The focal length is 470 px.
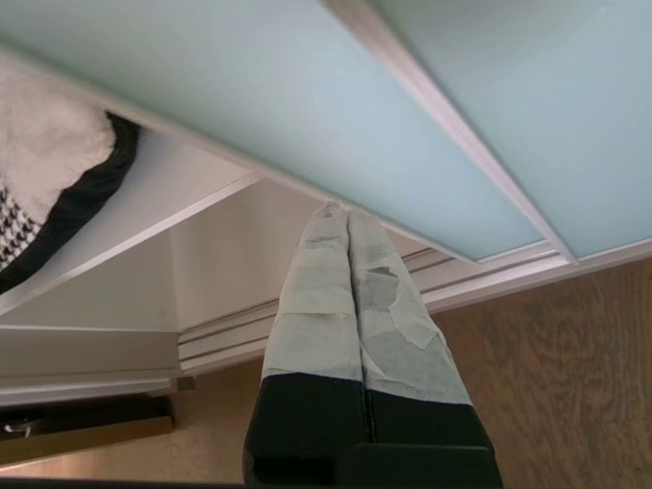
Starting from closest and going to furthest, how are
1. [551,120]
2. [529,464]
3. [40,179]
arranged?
[551,120] < [40,179] < [529,464]

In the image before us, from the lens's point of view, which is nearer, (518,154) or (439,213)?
(518,154)

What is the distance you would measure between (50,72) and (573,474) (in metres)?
0.843

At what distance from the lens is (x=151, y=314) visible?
103.8cm

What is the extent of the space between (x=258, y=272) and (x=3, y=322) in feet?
1.584

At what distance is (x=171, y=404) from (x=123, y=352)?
0.283 metres

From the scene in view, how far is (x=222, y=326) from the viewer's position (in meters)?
1.040

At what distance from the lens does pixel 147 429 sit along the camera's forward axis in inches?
43.31

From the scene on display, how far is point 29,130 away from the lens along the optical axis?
1.415 ft

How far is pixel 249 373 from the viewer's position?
3.507 ft

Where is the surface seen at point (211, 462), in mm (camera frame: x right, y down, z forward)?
(-280, 524, 1102)

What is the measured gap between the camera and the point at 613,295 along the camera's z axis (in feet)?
2.388

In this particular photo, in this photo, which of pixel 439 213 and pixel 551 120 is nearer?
pixel 551 120

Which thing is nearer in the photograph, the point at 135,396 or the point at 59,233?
the point at 59,233

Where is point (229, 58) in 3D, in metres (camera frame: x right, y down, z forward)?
(-0.042, -0.080, 0.197)

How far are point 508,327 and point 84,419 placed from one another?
0.900 meters

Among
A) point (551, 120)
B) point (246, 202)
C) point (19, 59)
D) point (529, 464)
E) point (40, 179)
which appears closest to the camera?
point (19, 59)

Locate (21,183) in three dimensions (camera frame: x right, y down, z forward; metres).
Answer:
(-0.314, -0.063, 0.458)

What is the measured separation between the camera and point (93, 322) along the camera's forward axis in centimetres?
91.7

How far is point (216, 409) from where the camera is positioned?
1.107 m

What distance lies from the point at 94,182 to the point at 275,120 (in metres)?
0.274

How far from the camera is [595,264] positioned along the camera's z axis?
2.344ft

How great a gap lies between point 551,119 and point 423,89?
9.9 centimetres
